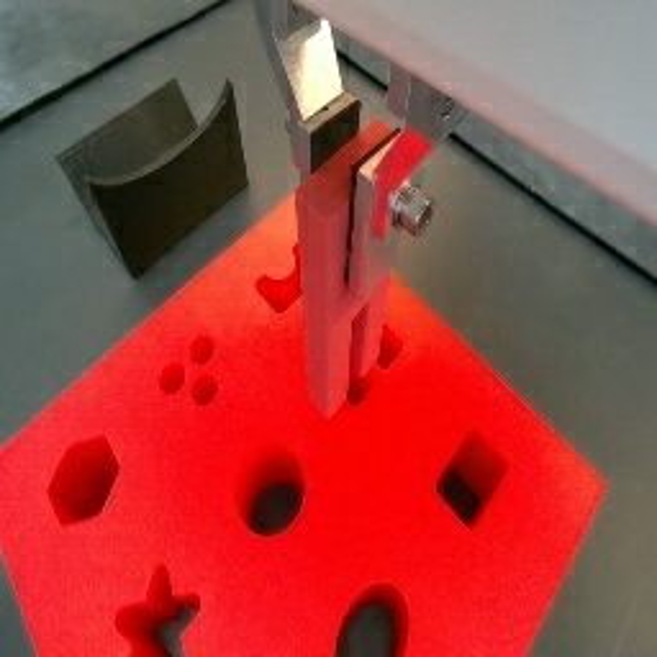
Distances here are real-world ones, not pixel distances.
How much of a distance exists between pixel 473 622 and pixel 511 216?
0.847 ft

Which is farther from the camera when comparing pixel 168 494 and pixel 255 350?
pixel 255 350

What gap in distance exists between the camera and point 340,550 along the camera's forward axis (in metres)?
0.186

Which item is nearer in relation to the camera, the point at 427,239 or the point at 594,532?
the point at 594,532

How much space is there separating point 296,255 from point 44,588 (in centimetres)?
18.8

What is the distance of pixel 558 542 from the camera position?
0.185 meters

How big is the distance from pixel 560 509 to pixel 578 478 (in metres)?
0.017

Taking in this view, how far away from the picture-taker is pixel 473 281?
315 millimetres

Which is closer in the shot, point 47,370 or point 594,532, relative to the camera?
point 594,532

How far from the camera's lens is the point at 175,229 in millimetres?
330

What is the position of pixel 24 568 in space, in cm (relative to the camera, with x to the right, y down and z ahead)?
(-13.8, 8.3, 18.5)

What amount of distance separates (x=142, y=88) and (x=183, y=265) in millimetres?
210

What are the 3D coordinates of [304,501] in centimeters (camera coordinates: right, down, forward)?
(-0.8, 6.2, 19.6)

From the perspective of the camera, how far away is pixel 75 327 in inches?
12.05

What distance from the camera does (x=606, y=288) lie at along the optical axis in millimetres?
308

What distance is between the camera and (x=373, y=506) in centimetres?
19.4

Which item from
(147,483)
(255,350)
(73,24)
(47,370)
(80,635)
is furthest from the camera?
(73,24)

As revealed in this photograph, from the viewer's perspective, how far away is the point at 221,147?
32.5 cm

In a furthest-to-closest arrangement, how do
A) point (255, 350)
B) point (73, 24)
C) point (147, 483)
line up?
point (73, 24) → point (255, 350) → point (147, 483)

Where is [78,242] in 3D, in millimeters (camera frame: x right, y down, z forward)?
(-209, -57, 343)

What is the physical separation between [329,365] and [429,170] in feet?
0.845

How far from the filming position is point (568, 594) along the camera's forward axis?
22.1 centimetres

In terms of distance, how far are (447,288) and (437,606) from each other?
0.609ft
